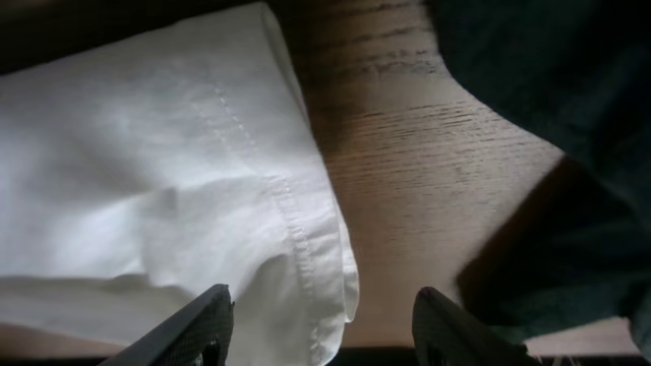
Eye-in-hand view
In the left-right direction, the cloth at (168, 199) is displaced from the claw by 48 millimeters to the left.
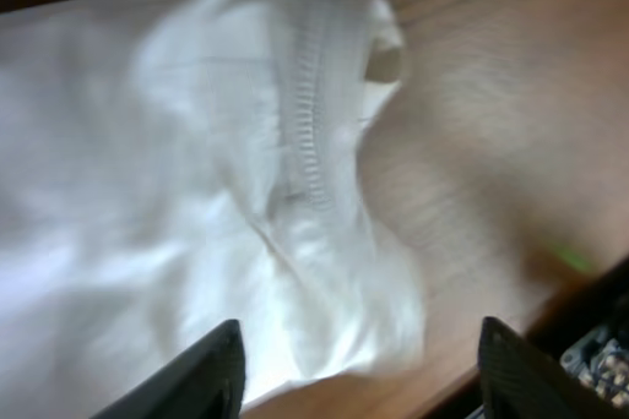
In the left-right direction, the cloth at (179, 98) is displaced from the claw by 76 millimeters to the left.
